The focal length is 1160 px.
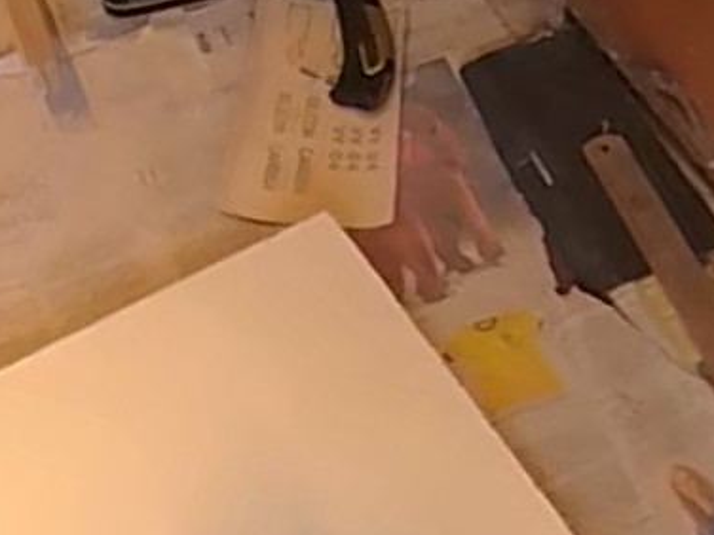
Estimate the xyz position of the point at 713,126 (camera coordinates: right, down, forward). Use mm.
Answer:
(215, -86, 693)

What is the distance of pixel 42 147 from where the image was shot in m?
0.731

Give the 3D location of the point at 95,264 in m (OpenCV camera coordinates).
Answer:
(-0.151, -0.002, 0.678)

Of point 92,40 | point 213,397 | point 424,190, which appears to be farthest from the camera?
point 92,40

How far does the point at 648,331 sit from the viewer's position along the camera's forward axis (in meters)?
0.630

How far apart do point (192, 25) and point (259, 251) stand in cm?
20.8

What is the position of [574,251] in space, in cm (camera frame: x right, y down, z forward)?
(12.5, -0.9, 66.4)

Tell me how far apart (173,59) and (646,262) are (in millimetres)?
338

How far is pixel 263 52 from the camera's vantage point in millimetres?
763

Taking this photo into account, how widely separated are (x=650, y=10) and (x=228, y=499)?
1.310 ft

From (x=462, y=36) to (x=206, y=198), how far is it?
210 millimetres

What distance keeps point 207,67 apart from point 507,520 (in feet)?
1.208

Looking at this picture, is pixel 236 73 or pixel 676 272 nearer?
pixel 676 272

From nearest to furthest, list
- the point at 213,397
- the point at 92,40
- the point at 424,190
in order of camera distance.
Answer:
the point at 213,397 < the point at 424,190 < the point at 92,40

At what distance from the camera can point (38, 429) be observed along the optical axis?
605 mm

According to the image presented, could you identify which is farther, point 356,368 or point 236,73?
point 236,73

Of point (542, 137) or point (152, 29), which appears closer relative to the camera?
point (542, 137)

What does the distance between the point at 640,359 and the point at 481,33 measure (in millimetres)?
261

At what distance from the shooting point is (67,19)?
0.793 metres

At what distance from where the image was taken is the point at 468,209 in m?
0.681

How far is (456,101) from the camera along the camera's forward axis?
73.5 centimetres

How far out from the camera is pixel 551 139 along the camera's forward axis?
70.0 cm

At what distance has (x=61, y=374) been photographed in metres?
0.621
